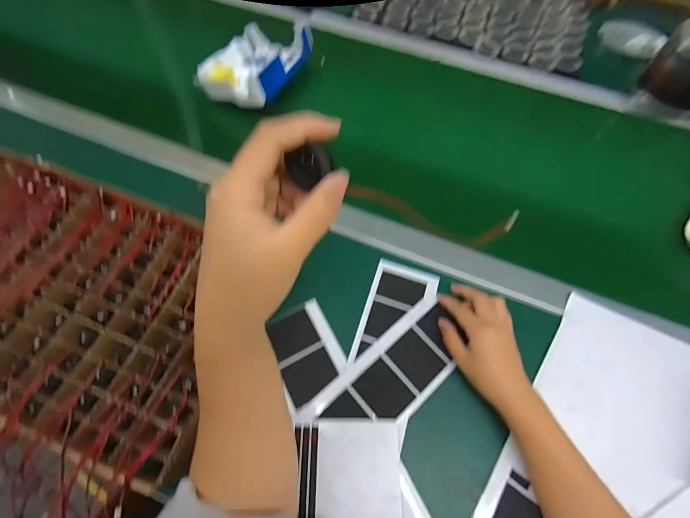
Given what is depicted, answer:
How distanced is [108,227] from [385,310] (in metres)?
0.353

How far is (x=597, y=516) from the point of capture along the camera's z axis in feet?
0.904

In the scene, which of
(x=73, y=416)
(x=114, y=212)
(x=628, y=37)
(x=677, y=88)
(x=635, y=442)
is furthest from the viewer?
(x=628, y=37)

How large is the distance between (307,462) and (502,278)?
0.314 m

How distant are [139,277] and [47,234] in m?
0.130

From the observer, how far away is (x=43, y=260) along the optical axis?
14.76 inches

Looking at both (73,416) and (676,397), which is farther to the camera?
(676,397)

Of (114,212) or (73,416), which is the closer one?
(73,416)

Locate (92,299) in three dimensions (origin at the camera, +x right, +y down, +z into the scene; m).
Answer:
(-0.282, 0.045, 0.362)

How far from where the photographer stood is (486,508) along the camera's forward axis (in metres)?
0.320

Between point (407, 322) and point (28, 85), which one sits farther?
point (28, 85)

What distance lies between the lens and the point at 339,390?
35.9 cm

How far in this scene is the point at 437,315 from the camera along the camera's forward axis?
40.1 cm

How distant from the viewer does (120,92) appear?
0.697 meters

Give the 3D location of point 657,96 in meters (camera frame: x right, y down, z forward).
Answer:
(0.563, -0.292, 0.586)

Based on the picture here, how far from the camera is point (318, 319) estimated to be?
396 mm

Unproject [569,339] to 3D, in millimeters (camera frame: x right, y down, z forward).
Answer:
(269, 96, 389)

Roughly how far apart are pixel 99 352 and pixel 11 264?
0.162 metres

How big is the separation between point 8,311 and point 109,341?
0.405 feet

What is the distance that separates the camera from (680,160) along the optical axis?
0.620 m

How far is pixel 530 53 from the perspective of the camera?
645 millimetres

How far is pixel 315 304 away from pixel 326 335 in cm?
4.1

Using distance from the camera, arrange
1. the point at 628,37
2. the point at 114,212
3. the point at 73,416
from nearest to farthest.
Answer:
the point at 73,416 → the point at 114,212 → the point at 628,37
